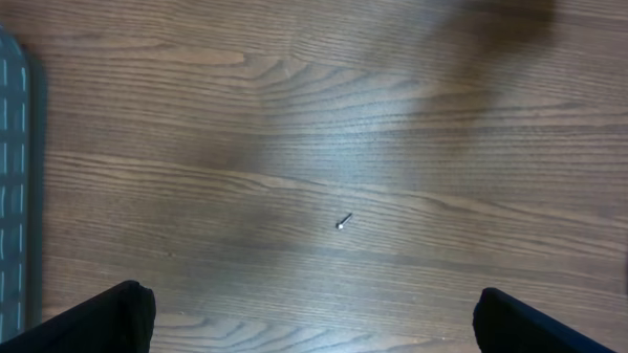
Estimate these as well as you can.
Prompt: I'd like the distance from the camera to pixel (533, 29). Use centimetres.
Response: About 37.2 centimetres from the camera.

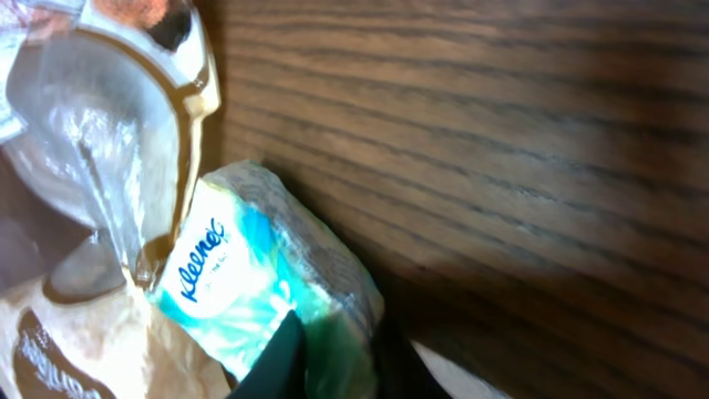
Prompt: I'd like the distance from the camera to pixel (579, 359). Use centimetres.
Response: About 7.6 centimetres from the camera.

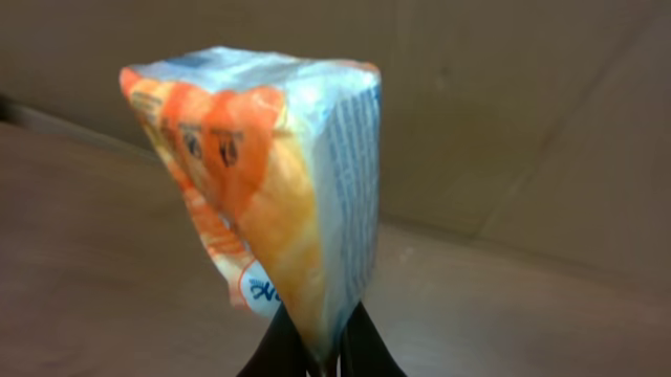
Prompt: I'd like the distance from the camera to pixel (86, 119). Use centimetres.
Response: About 49.4 centimetres from the camera.

